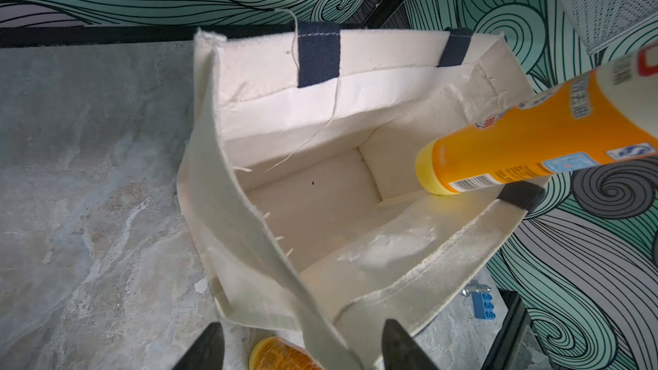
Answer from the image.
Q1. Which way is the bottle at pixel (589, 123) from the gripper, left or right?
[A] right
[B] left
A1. A

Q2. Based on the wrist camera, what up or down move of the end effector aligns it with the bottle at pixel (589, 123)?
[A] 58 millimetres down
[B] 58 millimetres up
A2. B

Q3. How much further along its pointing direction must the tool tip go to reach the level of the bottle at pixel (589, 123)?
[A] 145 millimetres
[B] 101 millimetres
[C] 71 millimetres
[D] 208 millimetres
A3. C

